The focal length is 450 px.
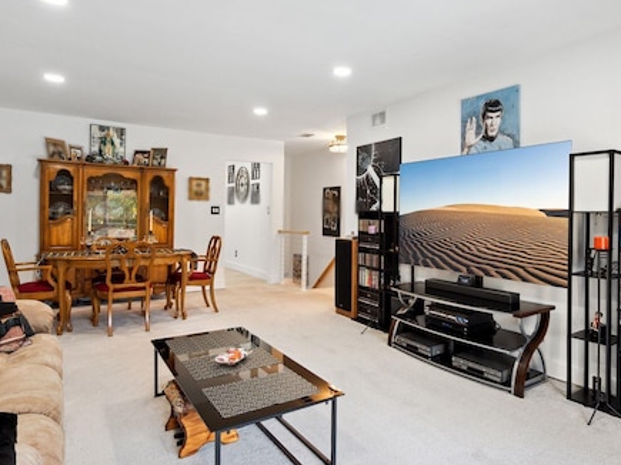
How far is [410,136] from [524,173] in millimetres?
1749

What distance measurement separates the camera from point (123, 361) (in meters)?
3.94

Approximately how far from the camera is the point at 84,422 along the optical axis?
9.31 feet

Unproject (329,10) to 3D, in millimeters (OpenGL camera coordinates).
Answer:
(123, 1386, -2785)

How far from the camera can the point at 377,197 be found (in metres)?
5.32

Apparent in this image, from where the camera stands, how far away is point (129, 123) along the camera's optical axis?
6577 mm

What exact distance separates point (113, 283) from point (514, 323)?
4.09 metres

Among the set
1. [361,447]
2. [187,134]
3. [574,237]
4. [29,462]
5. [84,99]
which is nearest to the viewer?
[29,462]

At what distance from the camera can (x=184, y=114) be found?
5.95 m

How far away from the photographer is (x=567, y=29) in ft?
9.30

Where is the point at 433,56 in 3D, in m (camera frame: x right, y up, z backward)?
(0.98, 1.41, -3.48)

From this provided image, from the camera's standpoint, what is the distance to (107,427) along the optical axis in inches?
109

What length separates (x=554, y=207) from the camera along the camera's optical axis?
2984mm

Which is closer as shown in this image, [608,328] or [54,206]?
[608,328]

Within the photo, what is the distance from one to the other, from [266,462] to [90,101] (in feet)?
15.4

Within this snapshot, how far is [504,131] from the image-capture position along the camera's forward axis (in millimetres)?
3636

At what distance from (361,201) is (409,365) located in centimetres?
244

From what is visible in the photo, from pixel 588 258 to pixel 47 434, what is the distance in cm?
306

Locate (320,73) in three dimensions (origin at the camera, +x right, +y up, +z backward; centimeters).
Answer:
(10, 143, -403)

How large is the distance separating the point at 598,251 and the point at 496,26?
1.63m

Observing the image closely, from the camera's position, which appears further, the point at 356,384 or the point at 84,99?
the point at 84,99

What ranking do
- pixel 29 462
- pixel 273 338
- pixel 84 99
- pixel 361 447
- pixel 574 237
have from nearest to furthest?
pixel 29 462, pixel 361 447, pixel 574 237, pixel 273 338, pixel 84 99

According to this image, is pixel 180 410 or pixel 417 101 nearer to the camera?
pixel 180 410
